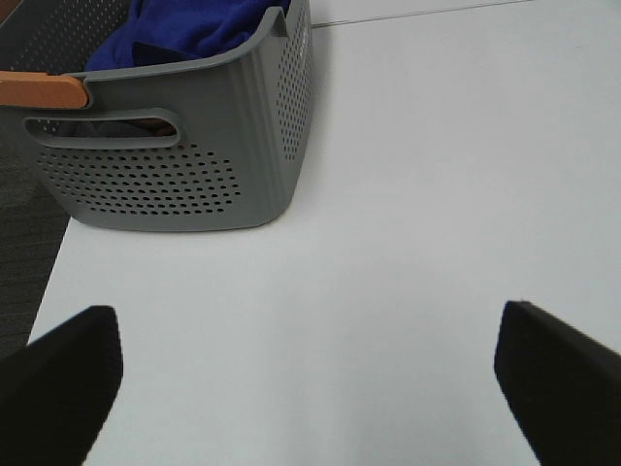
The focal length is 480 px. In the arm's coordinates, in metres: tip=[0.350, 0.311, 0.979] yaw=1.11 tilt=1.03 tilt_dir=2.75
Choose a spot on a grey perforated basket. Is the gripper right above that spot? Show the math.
Grey perforated basket: at (195, 175)
Spot straight below the gripper: below the picture
Gap right in the picture: about -0.109 m
Gap up in the picture: about 0.218 m
Picture right, in the arm's axes = (cos(yaw), sin(yaw)) = (cos(1.11), sin(1.11)) = (0.445, 0.896)
Picture up, in the arm's axes = (-sin(yaw), cos(yaw)) = (-0.896, 0.445)
Move = gap right * picture right + gap up * picture up = -0.109 * (0.445, 0.896) + 0.218 * (-0.896, 0.445) = (-0.244, -0.001) m
Goal = tip + move = (0.350, 0.311) + (-0.244, -0.001) = (0.106, 0.310) m
Length of the move = sqrt((-0.244)^2 + (-0.001)^2) = 0.244 m
Lined up (within 0.02 m)? 0.244 >= 0.02, so no
